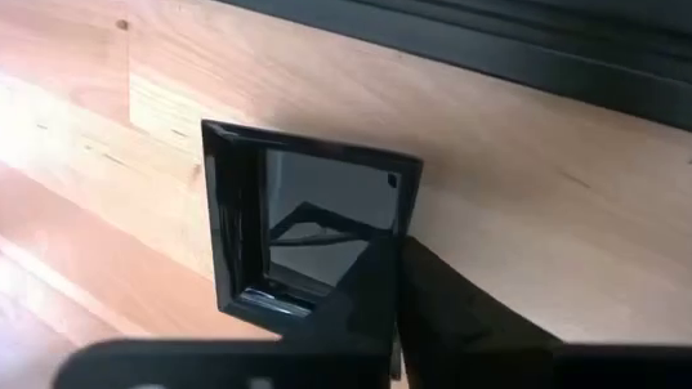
Please report the distance between the lens and point (193,178).
1) 146 millimeters
2) 73 millimeters
3) 103 millimeters
1
Determine the distance from point (224,133) to point (18,201).
1) 153 millimeters
2) 228 millimeters
1
Find out if point (224,133) is farther than 200 millimeters from the camera
1) Yes
2) No
2
Not the pixel distance, the real one: how far is point (193,178) from point (85,28)?
1) 36 millimeters
2) 66 millimeters
2
Looking at this photo, what's the depth of point (138,214)?
1) 166 millimeters
2) 46 millimeters
3) 88 millimeters
4) 315 millimeters
1
How far is point (138,214) away from point (101,75)?
1) 133 millimeters
2) 53 millimeters
3) 84 millimeters
4) 209 millimeters
2
